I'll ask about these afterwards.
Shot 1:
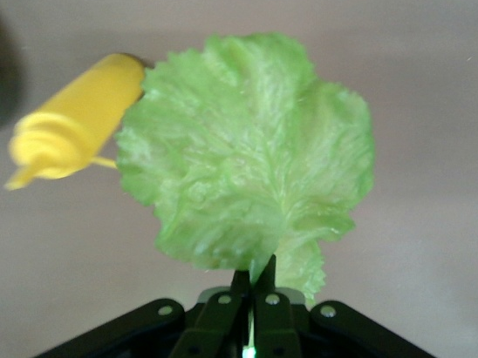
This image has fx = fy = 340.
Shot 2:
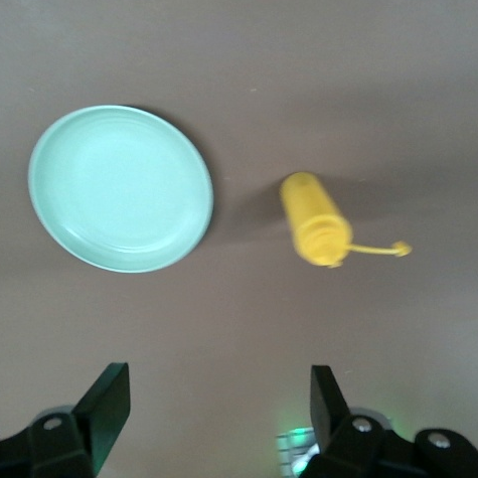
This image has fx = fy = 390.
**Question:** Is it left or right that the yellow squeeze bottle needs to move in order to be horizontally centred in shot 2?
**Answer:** Left

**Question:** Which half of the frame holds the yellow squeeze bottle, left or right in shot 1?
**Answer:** Left

